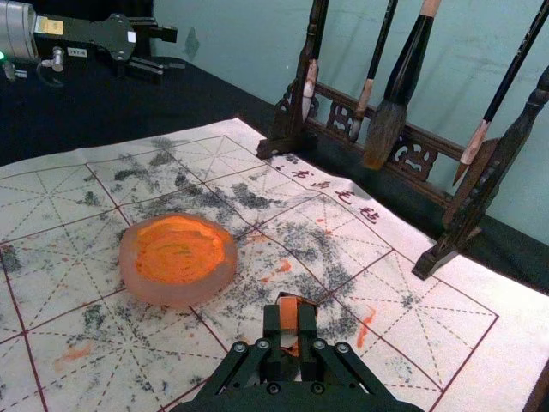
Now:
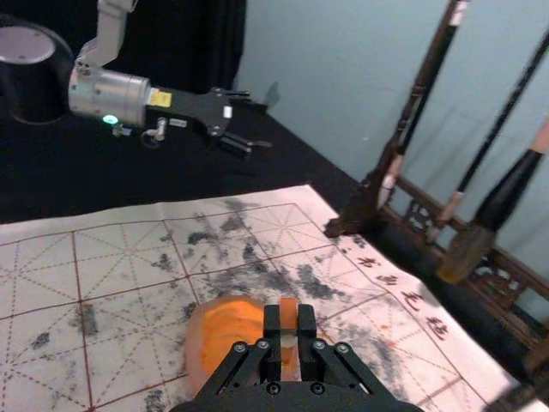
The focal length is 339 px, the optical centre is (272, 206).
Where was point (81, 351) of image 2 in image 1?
[5, 285]
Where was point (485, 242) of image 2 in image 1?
[398, 117]
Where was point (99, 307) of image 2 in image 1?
[21, 246]
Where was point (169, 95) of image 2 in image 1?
[60, 23]
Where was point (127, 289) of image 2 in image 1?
[51, 227]
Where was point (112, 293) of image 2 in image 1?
[35, 233]
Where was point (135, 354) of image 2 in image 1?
[67, 279]
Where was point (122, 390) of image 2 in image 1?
[57, 311]
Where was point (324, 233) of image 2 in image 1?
[257, 155]
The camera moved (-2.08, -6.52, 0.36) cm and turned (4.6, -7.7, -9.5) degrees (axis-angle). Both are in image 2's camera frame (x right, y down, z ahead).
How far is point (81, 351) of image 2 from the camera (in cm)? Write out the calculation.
Same point in image 1: (5, 285)
Lens distortion: small
Corrected for the turn = (5, 285) rotated by (-4.6, 7.7, 9.5) degrees = (58, 267)
Shift in y = 267 - 351 = -84 px
Pixels from centre = 267 - 206 = 61 px
Depth = (focal length · move down - pixels from centre · move ahead) / shift = (339 · (-6.52) - 61 · 0.36) / (-84) = (-2210.28 - 21.96) / (-84) = -2232.24 / (-84) = 26.6 cm
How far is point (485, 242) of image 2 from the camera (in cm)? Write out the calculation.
Same point in image 1: (398, 117)
Lens distortion: small
Corrected for the turn = (398, 117) rotated by (-4.6, 7.7, 9.5) degrees = (462, 168)
Shift in y = 168 - 242 = -74 px
Pixels from centre = 168 - 206 = -38 px
Depth = (focal length · move down - pixels from centre · move ahead) / shift = (339 · (-6.52) - (-38) · 0.36) / (-74) = (-2210.28 - (-13.68)) / (-74) = -2196.6 / (-74) = 29.7 cm
